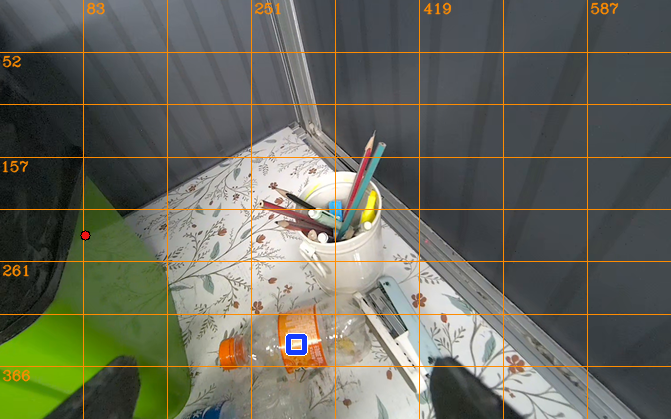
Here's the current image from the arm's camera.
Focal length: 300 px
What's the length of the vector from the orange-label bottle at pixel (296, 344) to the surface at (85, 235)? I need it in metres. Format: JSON {"value_m": 0.223}
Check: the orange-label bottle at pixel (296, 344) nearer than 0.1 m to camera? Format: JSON {"value": false}
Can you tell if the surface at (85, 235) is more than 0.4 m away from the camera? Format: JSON {"value": false}
